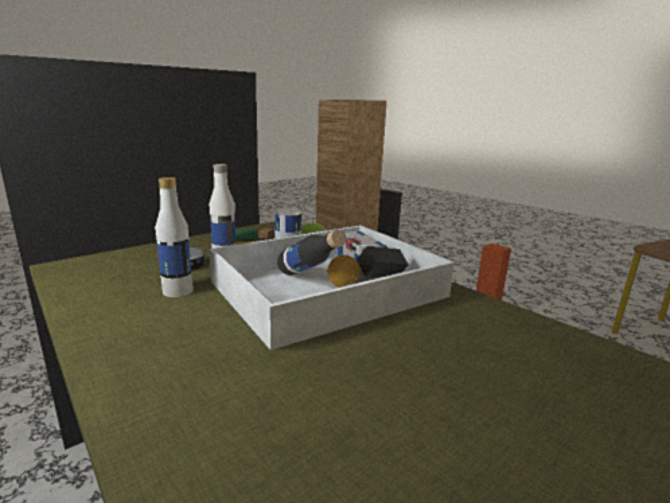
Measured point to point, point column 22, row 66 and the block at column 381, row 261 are 0.984 metres apart.
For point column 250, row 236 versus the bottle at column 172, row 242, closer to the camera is the bottle at column 172, row 242.
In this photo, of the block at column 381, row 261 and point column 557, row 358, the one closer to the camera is point column 557, row 358.
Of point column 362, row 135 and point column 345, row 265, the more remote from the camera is point column 362, row 135.
